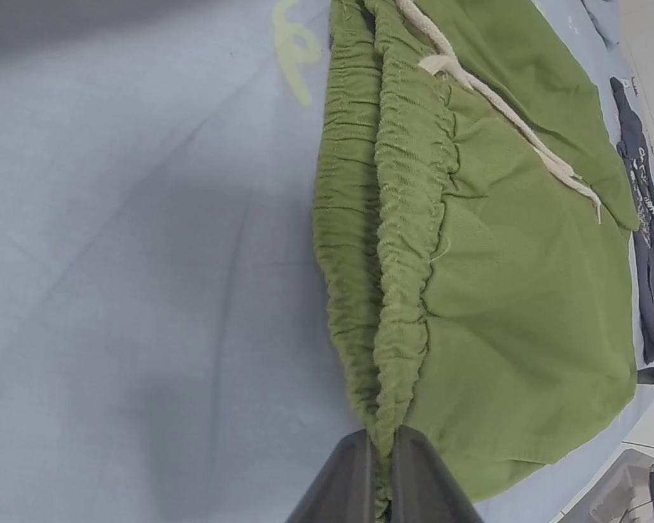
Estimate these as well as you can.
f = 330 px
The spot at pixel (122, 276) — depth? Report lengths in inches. 3.6
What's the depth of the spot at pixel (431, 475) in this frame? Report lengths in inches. 2.6
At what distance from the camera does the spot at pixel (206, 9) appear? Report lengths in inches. 4.4
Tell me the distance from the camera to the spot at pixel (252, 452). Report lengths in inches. 4.1
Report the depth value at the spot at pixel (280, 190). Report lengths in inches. 4.7
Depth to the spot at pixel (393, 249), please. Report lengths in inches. 4.1
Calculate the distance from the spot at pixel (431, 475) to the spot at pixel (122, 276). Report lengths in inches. 4.0
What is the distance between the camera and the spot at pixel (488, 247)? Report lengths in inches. 4.8
